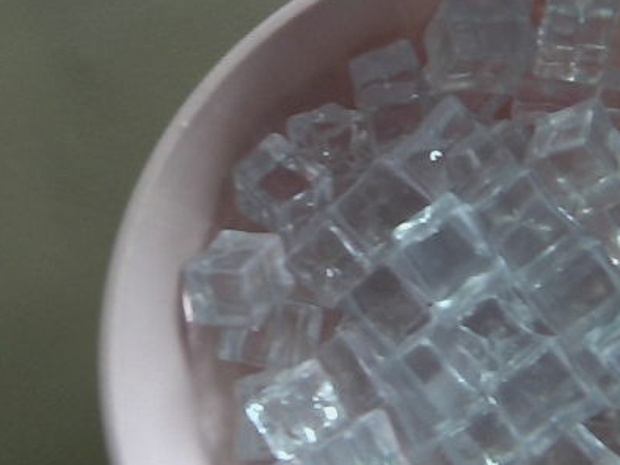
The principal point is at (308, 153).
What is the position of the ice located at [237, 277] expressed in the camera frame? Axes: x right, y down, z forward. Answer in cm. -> (-1.9, 3.4, 20.1)
